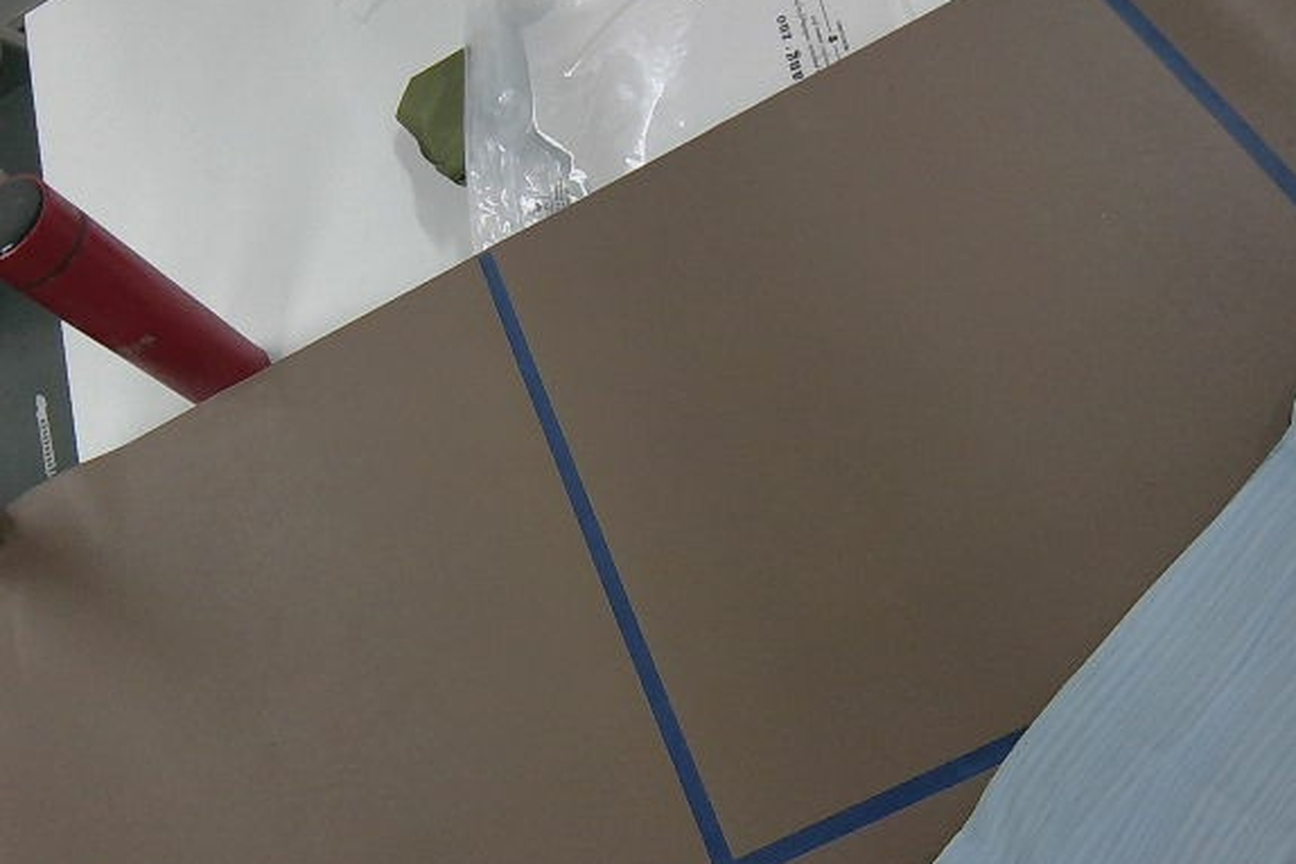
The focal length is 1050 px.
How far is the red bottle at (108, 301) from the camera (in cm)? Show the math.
Actual size ≈ 6.0 cm
Endpoints: (86, 333), (140, 258)
Size in the image = √((140 − 86)² + (333 − 258)²) = 92 px
Distance = focal length × actual size ÷ size in the image = 1050 × 6.0 ÷ 92 = 68.5 cm
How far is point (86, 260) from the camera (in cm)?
65.1
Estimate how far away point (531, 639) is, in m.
0.558
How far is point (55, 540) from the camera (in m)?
0.680
